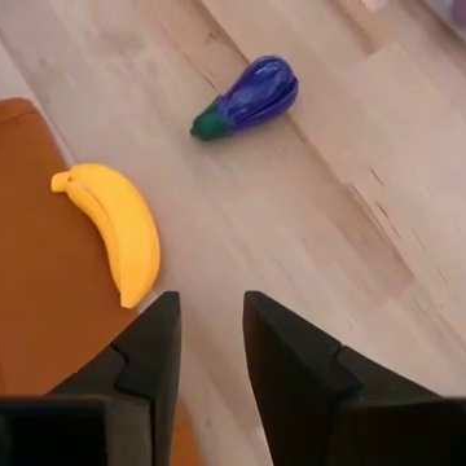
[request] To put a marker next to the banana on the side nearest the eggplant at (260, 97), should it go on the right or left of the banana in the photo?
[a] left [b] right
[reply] [b]
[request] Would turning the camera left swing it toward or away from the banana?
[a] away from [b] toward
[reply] [b]
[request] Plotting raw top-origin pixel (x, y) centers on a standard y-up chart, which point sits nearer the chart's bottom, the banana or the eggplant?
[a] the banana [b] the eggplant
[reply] [b]
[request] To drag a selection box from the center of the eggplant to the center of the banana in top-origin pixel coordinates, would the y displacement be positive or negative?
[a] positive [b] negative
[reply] [a]
